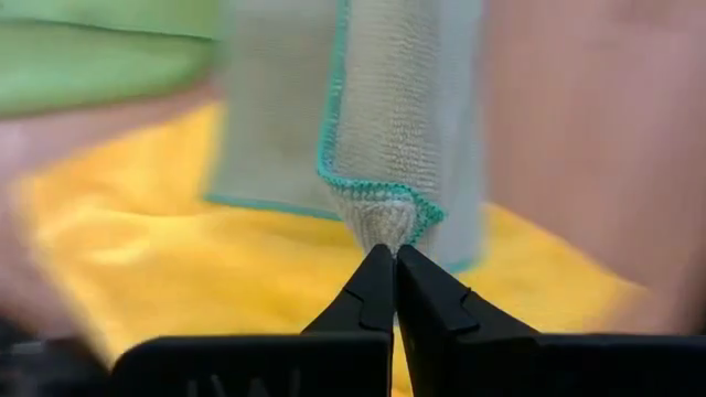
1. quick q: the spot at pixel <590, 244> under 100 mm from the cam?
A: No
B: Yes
A: No
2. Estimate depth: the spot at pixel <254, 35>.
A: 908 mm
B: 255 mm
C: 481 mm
B: 255 mm
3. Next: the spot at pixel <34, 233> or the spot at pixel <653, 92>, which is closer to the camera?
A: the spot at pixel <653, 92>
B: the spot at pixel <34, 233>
A: the spot at pixel <653, 92>
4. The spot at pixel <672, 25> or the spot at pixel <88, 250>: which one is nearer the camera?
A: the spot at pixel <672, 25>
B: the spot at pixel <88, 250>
A: the spot at pixel <672, 25>
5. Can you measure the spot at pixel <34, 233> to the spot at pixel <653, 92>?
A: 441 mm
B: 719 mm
A: 441 mm
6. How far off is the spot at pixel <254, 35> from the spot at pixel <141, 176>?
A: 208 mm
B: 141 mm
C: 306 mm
B: 141 mm
